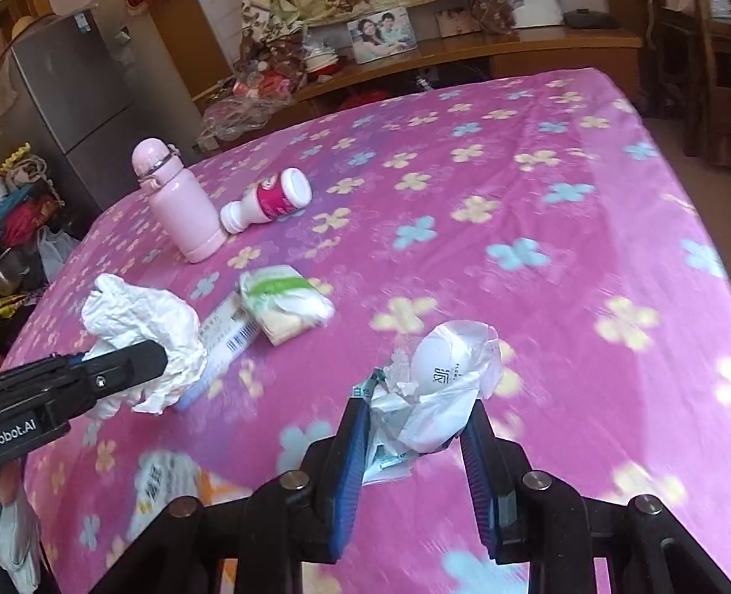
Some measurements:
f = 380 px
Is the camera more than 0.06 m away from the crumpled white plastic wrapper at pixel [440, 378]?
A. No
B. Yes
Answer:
B.
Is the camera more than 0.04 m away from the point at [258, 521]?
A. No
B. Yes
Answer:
B.
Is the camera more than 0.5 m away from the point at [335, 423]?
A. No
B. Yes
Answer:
A.
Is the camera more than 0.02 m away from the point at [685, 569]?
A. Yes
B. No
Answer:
A.
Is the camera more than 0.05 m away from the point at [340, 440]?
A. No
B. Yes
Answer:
B.
